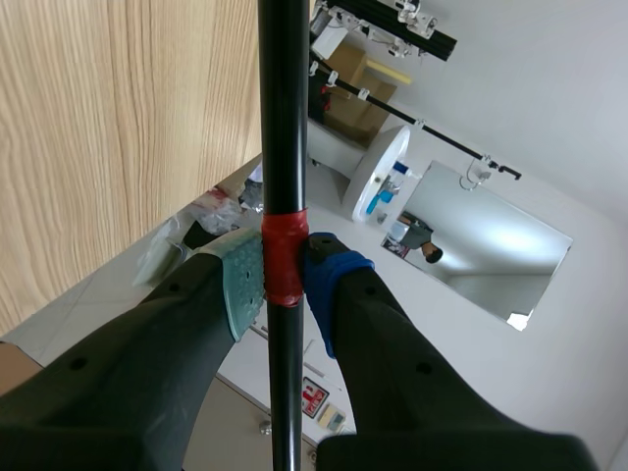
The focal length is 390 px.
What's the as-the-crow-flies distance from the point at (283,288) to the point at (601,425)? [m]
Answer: 2.660 m
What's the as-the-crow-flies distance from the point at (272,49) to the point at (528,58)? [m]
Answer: 1.724 m
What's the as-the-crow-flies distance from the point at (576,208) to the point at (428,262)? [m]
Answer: 0.890 m
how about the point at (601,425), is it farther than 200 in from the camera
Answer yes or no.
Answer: no
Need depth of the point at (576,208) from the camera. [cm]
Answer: I'd estimate 217.0 cm.
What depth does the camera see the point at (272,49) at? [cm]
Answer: It's roughly 9.6 cm from the lens.
